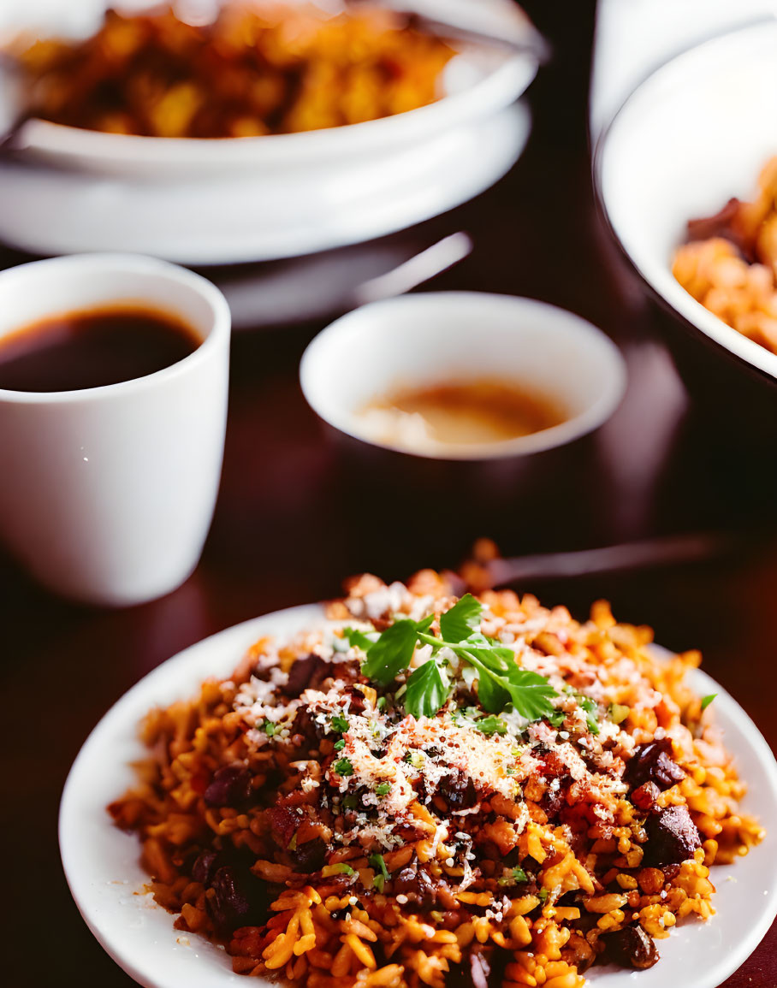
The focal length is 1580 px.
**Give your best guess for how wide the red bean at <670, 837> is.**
~14 mm

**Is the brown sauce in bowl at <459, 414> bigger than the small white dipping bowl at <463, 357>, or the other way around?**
the small white dipping bowl

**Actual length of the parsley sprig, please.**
~58 mm

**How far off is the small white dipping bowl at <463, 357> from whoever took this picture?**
~541 mm

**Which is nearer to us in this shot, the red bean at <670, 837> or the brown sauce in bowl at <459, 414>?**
the red bean

